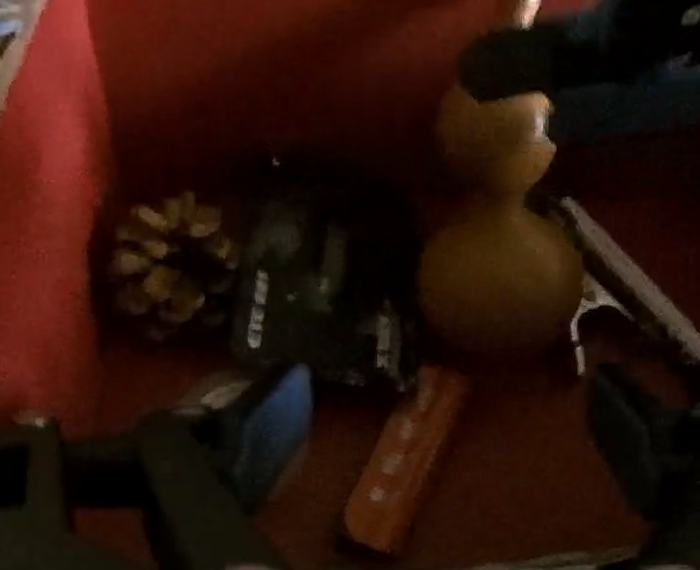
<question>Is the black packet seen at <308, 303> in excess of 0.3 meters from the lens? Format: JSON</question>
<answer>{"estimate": false}</answer>
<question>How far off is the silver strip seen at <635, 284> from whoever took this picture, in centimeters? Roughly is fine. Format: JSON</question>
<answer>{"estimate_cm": 27}</answer>
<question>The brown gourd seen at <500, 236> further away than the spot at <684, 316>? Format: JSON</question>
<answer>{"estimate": false}</answer>
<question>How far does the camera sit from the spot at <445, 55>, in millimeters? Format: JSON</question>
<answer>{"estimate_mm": 234}</answer>
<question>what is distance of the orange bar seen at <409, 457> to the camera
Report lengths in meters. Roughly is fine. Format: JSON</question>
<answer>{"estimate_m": 0.22}</answer>
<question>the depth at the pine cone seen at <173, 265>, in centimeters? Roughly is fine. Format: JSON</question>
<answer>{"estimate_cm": 24}</answer>
